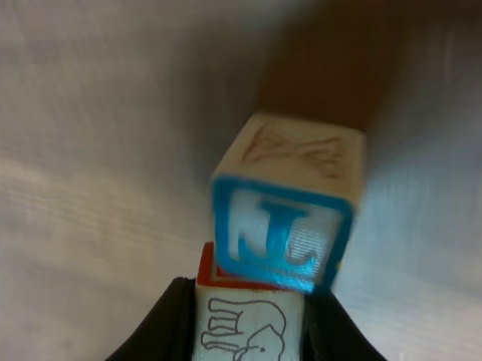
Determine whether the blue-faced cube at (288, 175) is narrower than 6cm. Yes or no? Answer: yes
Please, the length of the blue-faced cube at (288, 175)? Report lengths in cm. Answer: 4.3
